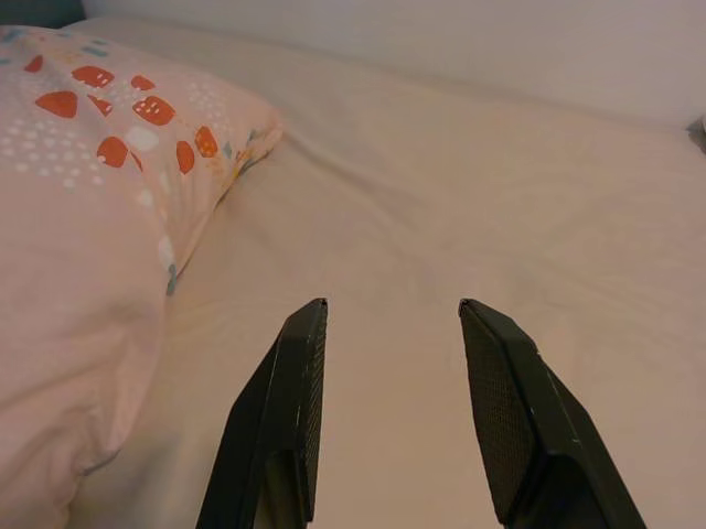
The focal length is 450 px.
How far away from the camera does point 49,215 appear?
0.298 meters

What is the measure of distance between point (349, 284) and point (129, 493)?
10.60 inches

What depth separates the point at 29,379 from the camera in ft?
0.815

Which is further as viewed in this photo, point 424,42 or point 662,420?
point 424,42

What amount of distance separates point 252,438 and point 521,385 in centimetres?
4.6

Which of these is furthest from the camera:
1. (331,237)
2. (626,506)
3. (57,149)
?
(331,237)

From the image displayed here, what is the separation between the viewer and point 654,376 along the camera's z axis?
46.4cm

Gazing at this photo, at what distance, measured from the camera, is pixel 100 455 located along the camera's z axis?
29.8cm

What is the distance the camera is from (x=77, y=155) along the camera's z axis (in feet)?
1.101

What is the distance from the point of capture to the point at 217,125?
1.620 feet

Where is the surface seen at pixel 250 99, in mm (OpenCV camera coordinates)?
(-137, -212, 599)

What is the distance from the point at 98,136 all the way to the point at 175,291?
155 mm

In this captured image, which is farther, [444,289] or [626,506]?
[444,289]

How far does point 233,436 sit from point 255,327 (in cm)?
35.4

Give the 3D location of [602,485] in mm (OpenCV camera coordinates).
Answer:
(35, 32, 63)

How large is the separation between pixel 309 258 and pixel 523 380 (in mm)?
434

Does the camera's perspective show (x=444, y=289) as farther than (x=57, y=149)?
Yes

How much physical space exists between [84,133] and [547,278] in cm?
50.8

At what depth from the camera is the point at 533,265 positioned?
1.857ft

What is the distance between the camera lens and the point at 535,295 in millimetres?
525

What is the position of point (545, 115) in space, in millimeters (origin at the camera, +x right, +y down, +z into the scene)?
(386, -288, 900)

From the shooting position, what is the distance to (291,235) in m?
0.529

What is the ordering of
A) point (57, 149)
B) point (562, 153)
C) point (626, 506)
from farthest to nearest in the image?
1. point (562, 153)
2. point (57, 149)
3. point (626, 506)
